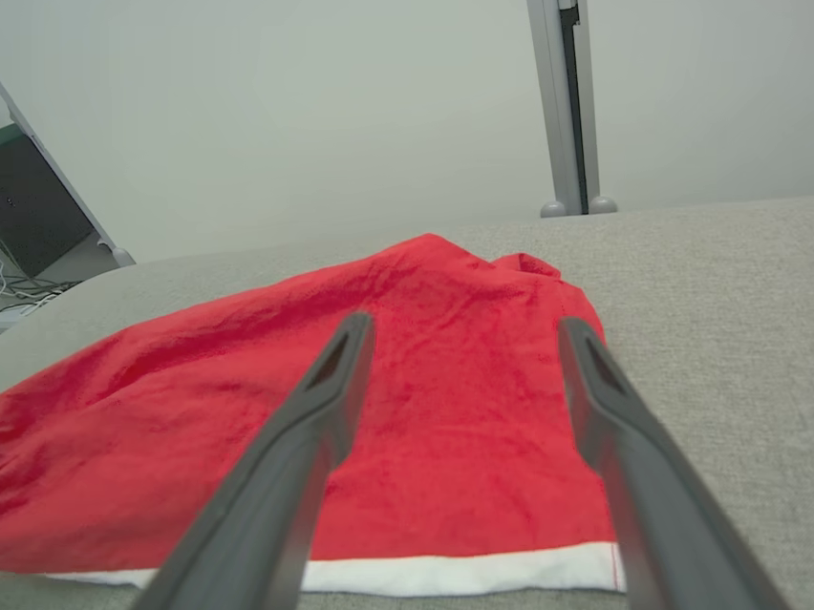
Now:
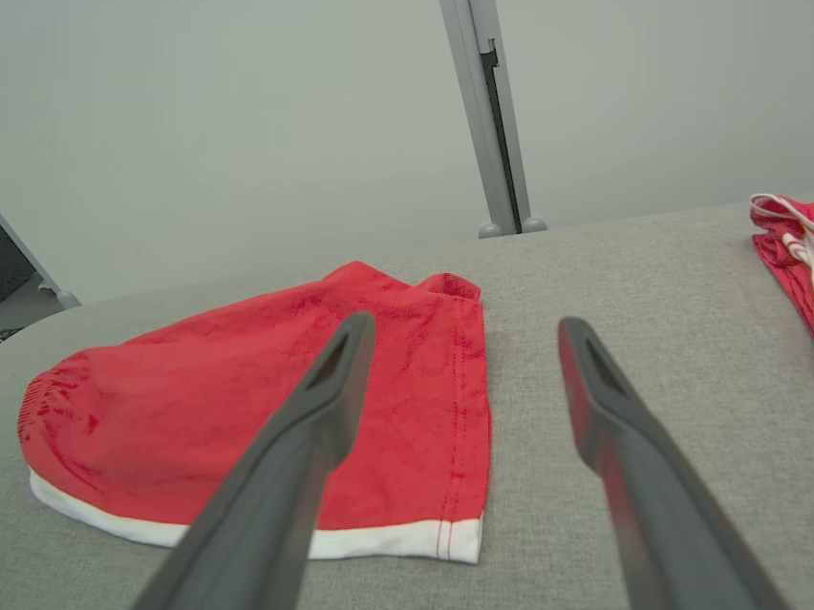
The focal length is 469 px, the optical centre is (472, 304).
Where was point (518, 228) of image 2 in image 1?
[584, 208]
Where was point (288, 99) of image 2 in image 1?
[346, 57]
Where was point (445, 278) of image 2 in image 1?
[520, 259]
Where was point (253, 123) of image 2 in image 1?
[310, 82]
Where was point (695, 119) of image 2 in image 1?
[800, 92]
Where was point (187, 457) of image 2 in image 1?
[231, 455]
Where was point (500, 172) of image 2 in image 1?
[569, 143]
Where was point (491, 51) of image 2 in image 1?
[572, 6]
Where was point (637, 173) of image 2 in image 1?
[726, 150]
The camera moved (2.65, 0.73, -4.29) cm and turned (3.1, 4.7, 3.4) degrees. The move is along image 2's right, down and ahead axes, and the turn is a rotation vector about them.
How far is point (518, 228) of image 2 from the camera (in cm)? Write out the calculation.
Same point in image 1: (584, 208)
Lens distortion: small
With the camera's turn undone = (584, 208) rotated by (-3.1, -4.7, -3.4) degrees = (538, 230)
Parallax in x = 538 - 518 = 20 px
Pixels from centre = 538 - 472 = 66 px
Depth = (focal length · move right - pixels from centre · move ahead) / parallax = (469 · 2.65 - 66 · (-4.29)) / 20 = (1242.85 - (-283.14)) / 20 = 1525.99 / 20 = 76.3 cm
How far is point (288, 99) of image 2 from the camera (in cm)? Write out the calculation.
Same point in image 1: (346, 57)
Lens distortion: small
With the camera's turn undone = (346, 57) rotated by (-3.1, -4.7, -3.4) degrees = (294, 91)
Parallax in y = 91 - 99 = -8 px, too small to triangulate
Estimated depth ≈ 69.0 cm
